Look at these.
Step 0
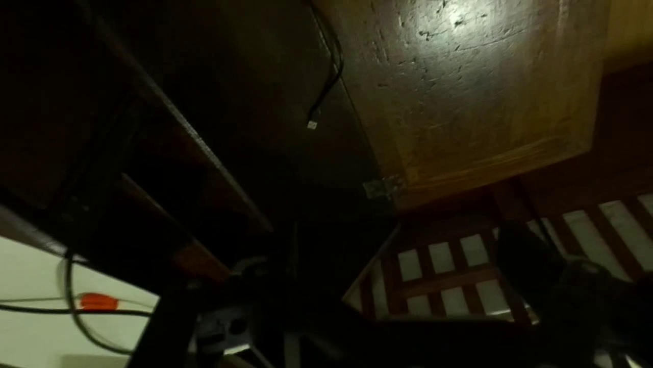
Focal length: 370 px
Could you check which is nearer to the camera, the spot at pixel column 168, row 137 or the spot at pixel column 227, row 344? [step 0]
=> spot at pixel column 227, row 344
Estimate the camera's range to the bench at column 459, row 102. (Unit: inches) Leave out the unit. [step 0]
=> 20.4
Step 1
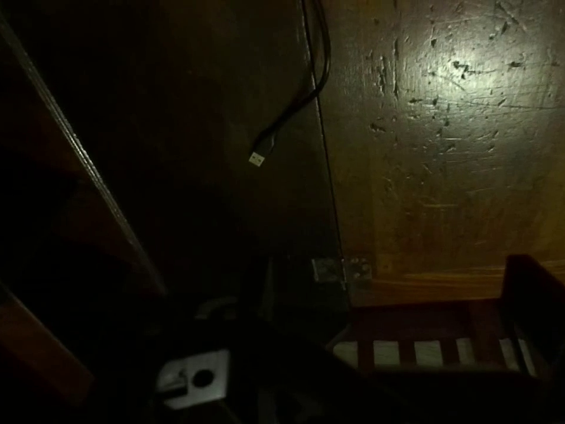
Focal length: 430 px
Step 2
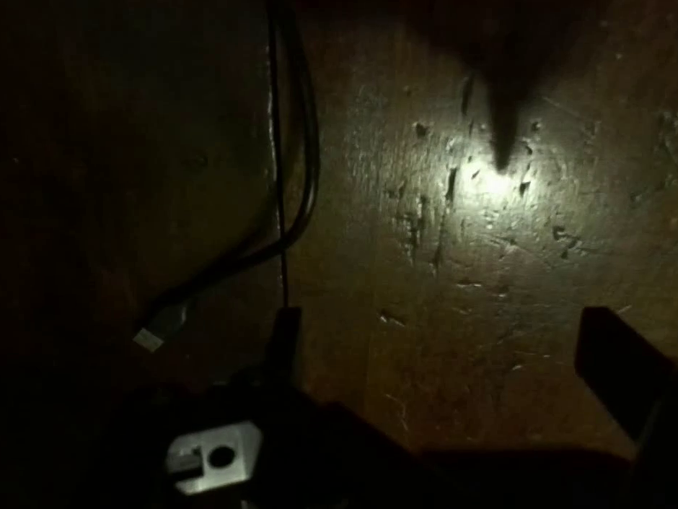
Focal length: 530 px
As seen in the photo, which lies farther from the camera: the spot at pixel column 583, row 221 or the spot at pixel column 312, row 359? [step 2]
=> spot at pixel column 312, row 359
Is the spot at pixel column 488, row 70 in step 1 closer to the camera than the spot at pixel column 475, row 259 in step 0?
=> yep
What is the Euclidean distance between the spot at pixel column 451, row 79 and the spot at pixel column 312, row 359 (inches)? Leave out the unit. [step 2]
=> 5.6
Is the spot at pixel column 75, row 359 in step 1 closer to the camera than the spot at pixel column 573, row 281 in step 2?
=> nope
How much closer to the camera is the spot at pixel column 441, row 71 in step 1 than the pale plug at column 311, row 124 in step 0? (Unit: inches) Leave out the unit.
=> 8.2
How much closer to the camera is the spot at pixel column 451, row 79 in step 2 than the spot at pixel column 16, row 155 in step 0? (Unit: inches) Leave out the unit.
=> 5.2
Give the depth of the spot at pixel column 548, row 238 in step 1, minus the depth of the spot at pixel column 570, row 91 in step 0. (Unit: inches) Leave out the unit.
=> -3.4
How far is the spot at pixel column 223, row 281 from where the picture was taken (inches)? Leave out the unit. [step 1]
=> 21.0
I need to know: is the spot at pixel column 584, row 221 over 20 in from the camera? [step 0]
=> yep
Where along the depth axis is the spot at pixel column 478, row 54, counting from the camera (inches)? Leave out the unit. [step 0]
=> 18.5
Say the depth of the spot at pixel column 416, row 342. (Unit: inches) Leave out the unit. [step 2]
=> 9.5
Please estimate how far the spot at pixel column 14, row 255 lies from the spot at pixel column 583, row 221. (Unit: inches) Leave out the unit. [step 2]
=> 9.0
